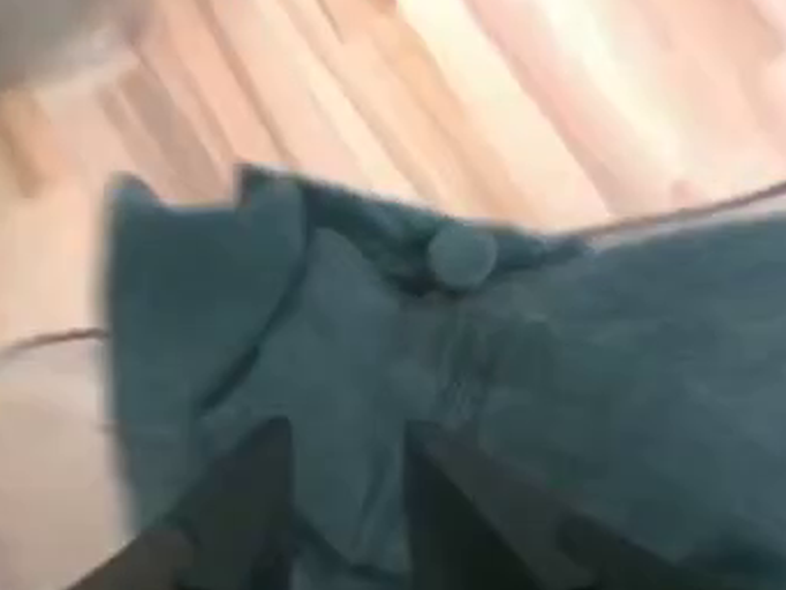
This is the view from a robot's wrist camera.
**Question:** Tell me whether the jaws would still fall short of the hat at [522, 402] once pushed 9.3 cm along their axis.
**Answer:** No.

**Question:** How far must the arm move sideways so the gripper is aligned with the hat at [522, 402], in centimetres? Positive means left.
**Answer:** -3.7

